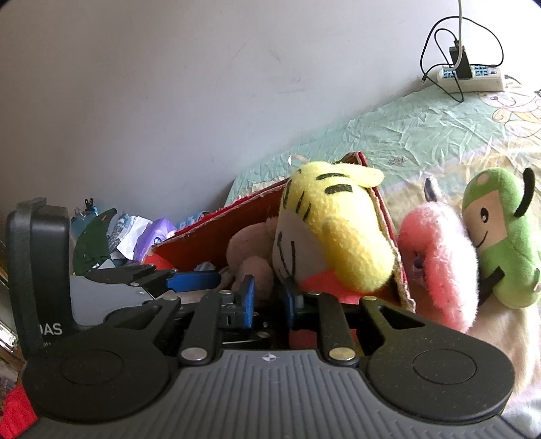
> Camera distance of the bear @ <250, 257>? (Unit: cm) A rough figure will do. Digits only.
22
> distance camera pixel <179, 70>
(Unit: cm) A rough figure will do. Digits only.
50
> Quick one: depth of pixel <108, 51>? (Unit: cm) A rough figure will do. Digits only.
45
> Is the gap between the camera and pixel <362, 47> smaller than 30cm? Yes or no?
no
